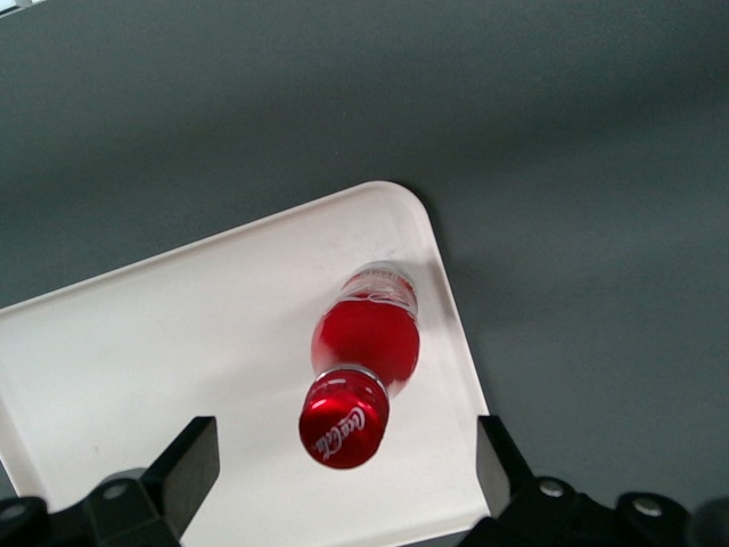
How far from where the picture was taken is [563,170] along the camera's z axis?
0.290m

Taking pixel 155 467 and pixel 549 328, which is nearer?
pixel 155 467

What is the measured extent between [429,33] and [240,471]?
1.122 feet

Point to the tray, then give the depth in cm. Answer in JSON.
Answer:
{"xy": [160, 342], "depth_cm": 32.4}

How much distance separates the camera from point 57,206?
312mm

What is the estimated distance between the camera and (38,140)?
305 millimetres

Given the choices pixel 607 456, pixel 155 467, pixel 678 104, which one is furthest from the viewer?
pixel 607 456

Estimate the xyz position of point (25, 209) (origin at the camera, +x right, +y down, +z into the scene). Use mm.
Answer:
(-249, -47, 314)

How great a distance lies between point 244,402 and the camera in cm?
32.8

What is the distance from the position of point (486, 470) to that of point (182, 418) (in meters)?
0.280

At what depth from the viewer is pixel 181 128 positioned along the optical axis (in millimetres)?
298

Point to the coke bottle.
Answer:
(362, 366)

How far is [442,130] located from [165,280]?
0.221 meters

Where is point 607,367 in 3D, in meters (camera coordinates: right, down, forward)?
(0.169, 0.067, 0.310)

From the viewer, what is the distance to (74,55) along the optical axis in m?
0.294

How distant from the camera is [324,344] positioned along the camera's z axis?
189 mm

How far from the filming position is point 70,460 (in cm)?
34.4

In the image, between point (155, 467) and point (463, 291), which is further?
point (463, 291)

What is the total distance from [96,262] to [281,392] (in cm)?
16.6
